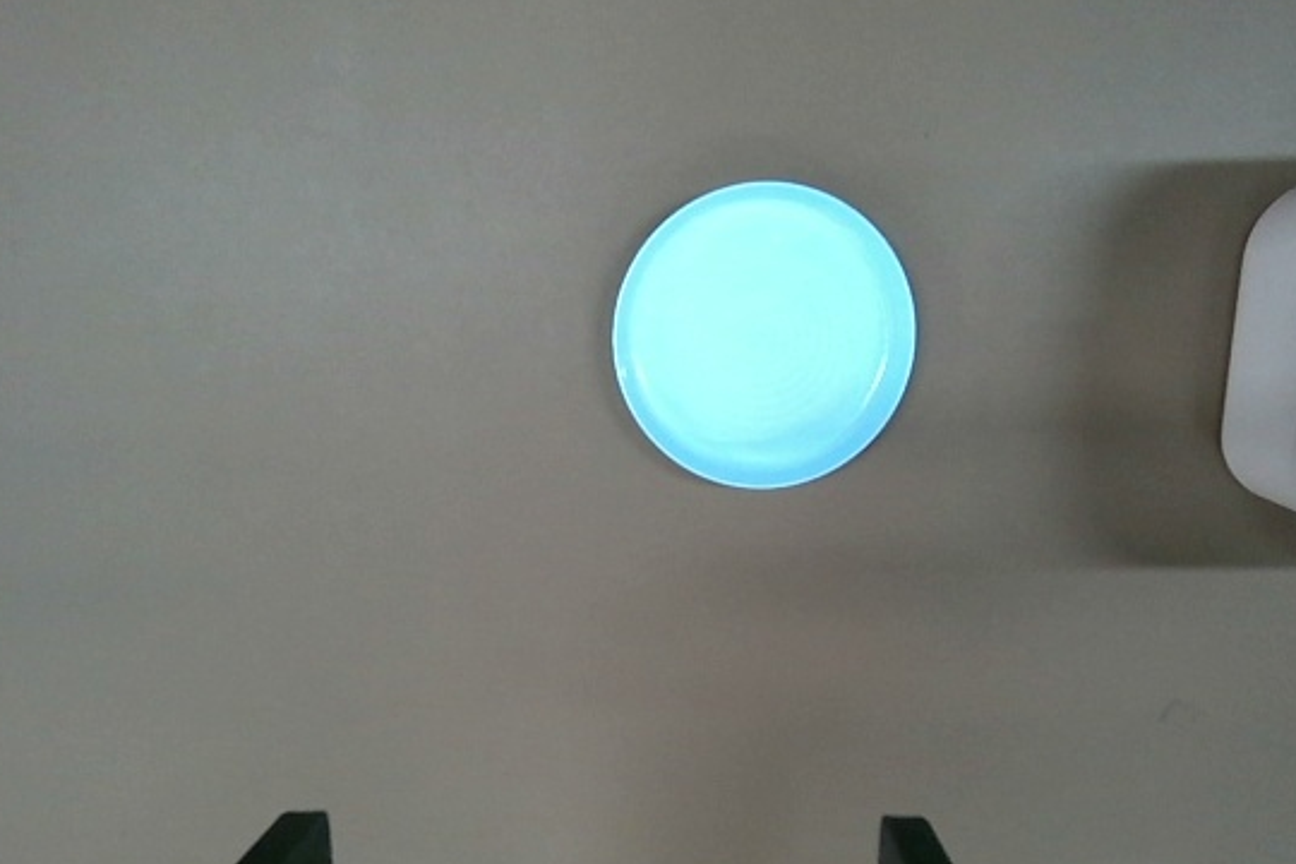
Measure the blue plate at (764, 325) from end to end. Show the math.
True size ≈ 18.6 cm
Edge pixels: (764, 183), (764, 488)
Apparent size = 488 - 183 = 305 px
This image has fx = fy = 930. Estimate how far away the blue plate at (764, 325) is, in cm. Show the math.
Depth = focal length * true size / apparent size = 930 * 18.6 / 305 = 56.7 cm
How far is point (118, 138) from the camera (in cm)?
56.2
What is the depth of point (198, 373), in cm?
59.4
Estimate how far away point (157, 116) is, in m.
0.560
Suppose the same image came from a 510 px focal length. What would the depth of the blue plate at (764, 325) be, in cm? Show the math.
Depth = focal length * true size / apparent size = 510 * 18.6 / 305 = 31.1 cm
